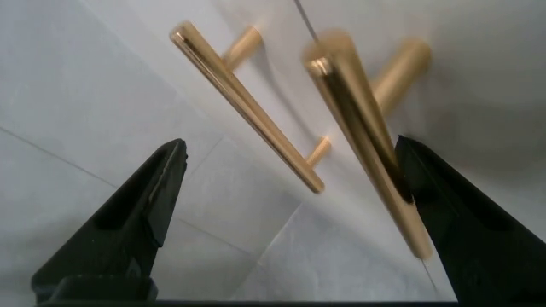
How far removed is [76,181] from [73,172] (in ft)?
0.056

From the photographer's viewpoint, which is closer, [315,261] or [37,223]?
[37,223]

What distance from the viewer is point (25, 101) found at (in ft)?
1.276

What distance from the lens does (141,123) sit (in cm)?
49.9

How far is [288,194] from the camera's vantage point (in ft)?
2.723

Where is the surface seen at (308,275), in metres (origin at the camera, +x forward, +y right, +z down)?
(0.776, 0.103, 0.342)

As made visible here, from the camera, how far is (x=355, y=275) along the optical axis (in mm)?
707

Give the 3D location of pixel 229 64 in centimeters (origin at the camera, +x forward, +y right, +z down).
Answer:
(13.2, -2.0, -4.2)

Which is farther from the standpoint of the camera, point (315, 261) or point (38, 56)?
point (315, 261)

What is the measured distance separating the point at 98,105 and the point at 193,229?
0.355m

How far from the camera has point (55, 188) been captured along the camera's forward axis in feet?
1.530

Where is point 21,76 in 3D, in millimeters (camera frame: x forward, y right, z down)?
(375, -337, -103)

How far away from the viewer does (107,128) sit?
0.471 m

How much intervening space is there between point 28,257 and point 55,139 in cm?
22.6

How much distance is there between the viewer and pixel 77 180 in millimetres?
480

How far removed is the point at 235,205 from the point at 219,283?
0.264m

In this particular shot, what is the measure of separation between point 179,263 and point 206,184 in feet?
0.712

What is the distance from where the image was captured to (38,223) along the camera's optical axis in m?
0.473

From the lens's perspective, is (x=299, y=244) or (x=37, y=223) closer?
(x=37, y=223)

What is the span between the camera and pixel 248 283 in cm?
86.6

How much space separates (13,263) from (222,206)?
39.1cm
